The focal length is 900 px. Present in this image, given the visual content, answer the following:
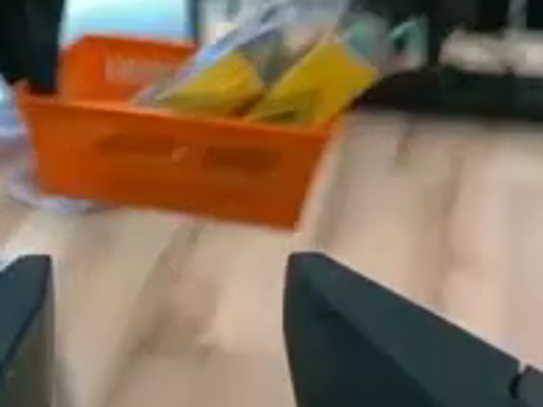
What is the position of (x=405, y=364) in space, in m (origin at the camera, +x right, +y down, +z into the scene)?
(0.011, 0.013, 0.081)

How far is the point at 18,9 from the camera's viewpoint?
0.402m

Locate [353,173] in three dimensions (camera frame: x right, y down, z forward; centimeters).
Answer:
(6.3, -2.7, 77.2)

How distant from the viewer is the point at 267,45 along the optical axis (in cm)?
40.9

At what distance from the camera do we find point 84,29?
0.644 m

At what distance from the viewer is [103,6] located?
0.655m

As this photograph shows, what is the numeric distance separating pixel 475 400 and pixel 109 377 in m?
0.527

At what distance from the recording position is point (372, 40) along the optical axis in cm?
41.8

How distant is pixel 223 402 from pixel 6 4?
28.5 centimetres

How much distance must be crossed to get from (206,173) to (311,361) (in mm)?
308

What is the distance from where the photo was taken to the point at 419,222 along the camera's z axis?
719mm

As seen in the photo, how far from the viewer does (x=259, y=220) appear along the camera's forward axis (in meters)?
0.417

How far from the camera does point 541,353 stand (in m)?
0.609

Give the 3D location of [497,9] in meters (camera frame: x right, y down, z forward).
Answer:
(0.276, -0.247, 1.191)

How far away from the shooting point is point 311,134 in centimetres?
39.1
